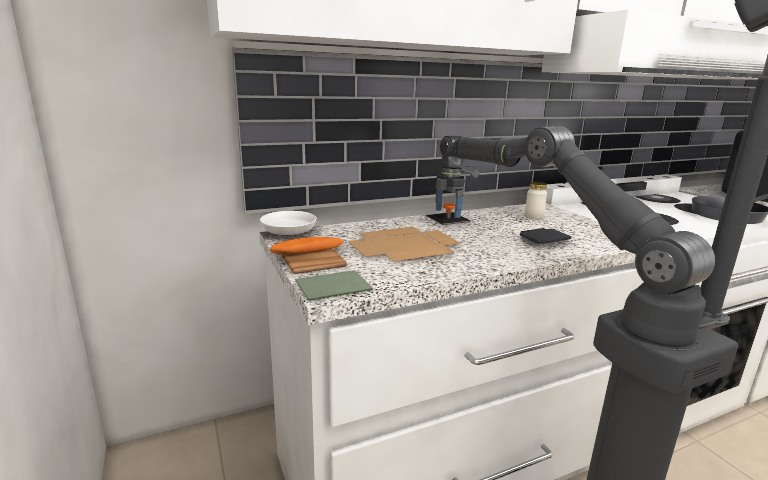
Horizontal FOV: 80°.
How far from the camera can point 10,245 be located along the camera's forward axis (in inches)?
41.53

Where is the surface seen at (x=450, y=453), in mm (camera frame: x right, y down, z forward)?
(196, 629, 1360)

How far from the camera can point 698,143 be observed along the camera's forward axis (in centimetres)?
263.0

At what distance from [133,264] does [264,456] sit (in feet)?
2.850

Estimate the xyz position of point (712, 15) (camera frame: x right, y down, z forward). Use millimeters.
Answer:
(1308, -894, 1837)

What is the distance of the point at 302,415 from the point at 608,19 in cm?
152.5

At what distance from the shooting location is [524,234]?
147.1cm

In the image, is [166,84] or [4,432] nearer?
[4,432]

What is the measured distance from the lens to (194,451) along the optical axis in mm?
1784

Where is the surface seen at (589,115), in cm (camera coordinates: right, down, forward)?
(98.9, -59.9, 222.2)

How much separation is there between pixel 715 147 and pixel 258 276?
8.801 feet

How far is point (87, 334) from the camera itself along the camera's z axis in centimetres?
163.9

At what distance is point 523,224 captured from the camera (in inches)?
65.14

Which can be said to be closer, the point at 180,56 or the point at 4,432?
the point at 4,432

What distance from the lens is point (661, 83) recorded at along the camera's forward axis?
7.734 feet

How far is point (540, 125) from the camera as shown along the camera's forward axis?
211.7cm

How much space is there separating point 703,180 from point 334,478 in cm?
285.5

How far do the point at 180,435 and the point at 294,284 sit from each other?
116.9cm

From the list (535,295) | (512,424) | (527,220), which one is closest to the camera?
(535,295)

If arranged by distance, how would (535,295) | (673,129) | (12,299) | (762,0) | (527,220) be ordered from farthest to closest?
(673,129) > (527,220) > (535,295) > (12,299) > (762,0)

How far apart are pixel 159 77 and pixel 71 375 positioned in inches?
38.42

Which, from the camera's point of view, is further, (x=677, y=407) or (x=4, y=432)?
(x=677, y=407)

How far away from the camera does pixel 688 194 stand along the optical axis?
2.229m
